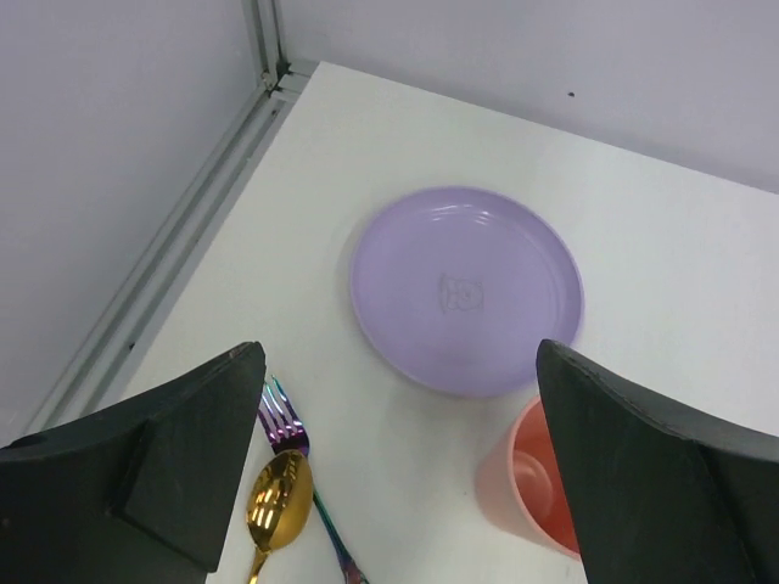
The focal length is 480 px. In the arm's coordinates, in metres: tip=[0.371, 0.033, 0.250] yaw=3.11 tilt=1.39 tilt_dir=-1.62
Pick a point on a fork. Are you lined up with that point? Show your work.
Fork: at (282, 425)
Spot straight below the gripper: (366, 472)
Offset right in the picture ~ -0.065 m
Offset up in the picture ~ 0.031 m
Picture right, in the arm's axes = (cos(yaw), sin(yaw)) = (cos(3.11), sin(3.11)) = (-1.000, 0.032)
Picture up, in the arm's axes = (-sin(yaw), cos(yaw)) = (-0.032, -1.000)
Move = offset right * picture right + offset up * picture up = -0.065 * (-1.000, 0.032) + 0.031 * (-0.032, -1.000) = (0.064, -0.033) m
Goal = tip + move = (0.371, 0.033) + (0.064, -0.033) = (0.435, 0.000) m
Length of the move = sqrt(0.064**2 + (-0.033)**2) = 0.072 m
Lined up (within 0.02 m)? 0.072 >= 0.02, so no
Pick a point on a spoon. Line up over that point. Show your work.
Spoon: at (282, 492)
Spot straight below the gripper: (366, 472)
Offset right in the picture ~ -0.055 m
Offset up in the picture ~ -0.018 m
Picture right, in the arm's axes = (cos(yaw), sin(yaw)) = (cos(3.11), sin(3.11)) = (-1.000, 0.032)
Picture up, in the arm's axes = (-sin(yaw), cos(yaw)) = (-0.032, -1.000)
Move = offset right * picture right + offset up * picture up = -0.055 * (-1.000, 0.032) + (-0.018) * (-0.032, -1.000) = (0.056, 0.016) m
Goal = tip + move = (0.371, 0.033) + (0.056, 0.016) = (0.427, 0.049) m
Length of the move = sqrt(0.056**2 + 0.016**2) = 0.058 m
Already lined up (within 0.02 m)? 0.058 >= 0.02, so no
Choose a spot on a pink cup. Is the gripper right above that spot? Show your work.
Pink cup: at (520, 507)
Spot straight below the gripper: (366, 472)
Offset right in the picture ~ 0.070 m
Offset up in the picture ~ -0.034 m
Picture right, in the arm's axes = (cos(yaw), sin(yaw)) = (cos(3.11), sin(3.11)) = (-1.000, 0.032)
Picture up, in the arm's axes = (-sin(yaw), cos(yaw)) = (-0.032, -1.000)
Move = offset right * picture right + offset up * picture up = 0.070 * (-1.000, 0.032) + (-0.034) * (-0.032, -1.000) = (-0.069, 0.036) m
Goal = tip + move = (0.371, 0.033) + (-0.069, 0.036) = (0.302, 0.069) m
Length of the move = sqrt((-0.069)**2 + 0.036**2) = 0.078 m
Lined up (within 0.02 m)? 0.078 >= 0.02, so no
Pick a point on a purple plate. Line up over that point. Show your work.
Purple plate: at (464, 279)
Spot straight below the gripper: (366, 472)
Offset right in the picture ~ 0.080 m
Offset up in the picture ~ 0.167 m
Picture right, in the arm's axes = (cos(yaw), sin(yaw)) = (cos(3.11), sin(3.11)) = (-1.000, 0.032)
Picture up, in the arm's axes = (-sin(yaw), cos(yaw)) = (-0.032, -1.000)
Move = offset right * picture right + offset up * picture up = 0.080 * (-1.000, 0.032) + 0.167 * (-0.032, -1.000) = (-0.085, -0.164) m
Goal = tip + move = (0.371, 0.033) + (-0.085, -0.164) = (0.286, -0.131) m
Length of the move = sqrt((-0.085)**2 + (-0.164)**2) = 0.185 m
Already lined up (within 0.02 m)? 0.185 >= 0.02, so no
